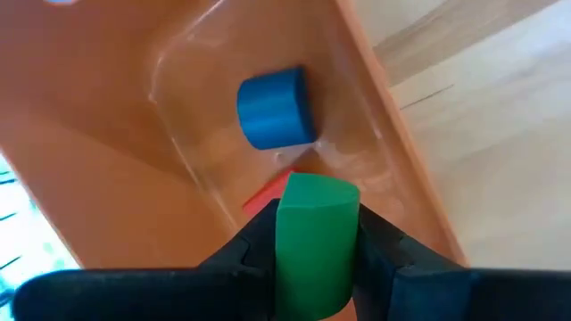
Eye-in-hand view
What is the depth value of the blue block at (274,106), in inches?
5.2 in
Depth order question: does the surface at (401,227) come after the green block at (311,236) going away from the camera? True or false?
true
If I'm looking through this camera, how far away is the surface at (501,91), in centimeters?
12.0 cm
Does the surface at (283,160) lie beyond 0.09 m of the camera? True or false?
true
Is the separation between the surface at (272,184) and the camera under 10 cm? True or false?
false
